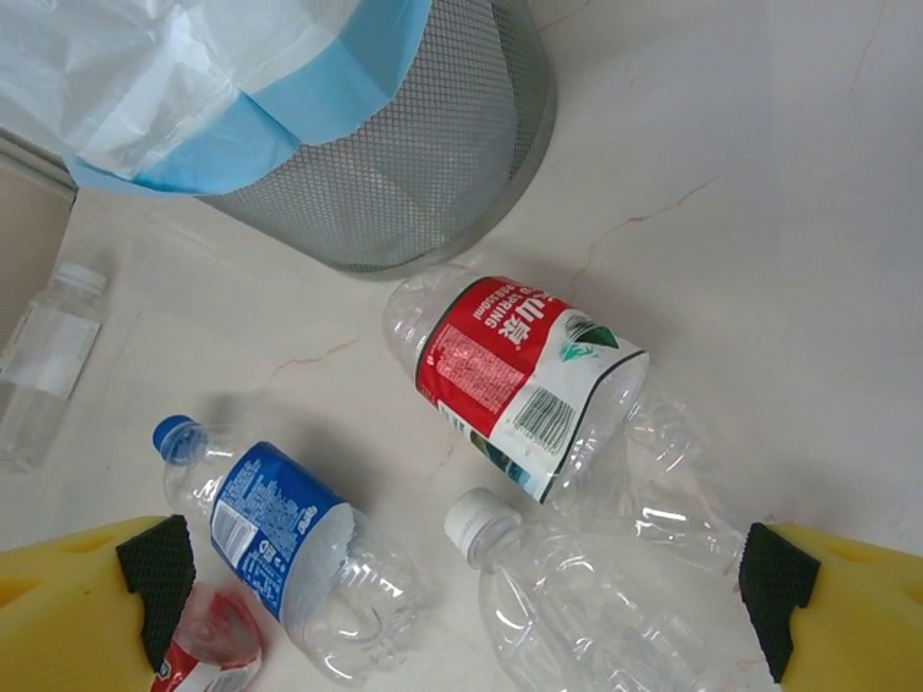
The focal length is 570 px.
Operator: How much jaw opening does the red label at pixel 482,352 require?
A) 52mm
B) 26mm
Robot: A) 52mm
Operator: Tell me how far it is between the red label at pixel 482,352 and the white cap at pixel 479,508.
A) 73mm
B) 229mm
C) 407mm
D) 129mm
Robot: A) 73mm
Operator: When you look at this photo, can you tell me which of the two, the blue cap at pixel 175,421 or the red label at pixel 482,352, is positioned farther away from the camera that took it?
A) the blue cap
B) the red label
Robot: A) the blue cap
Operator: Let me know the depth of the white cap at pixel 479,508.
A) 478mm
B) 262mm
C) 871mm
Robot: B) 262mm
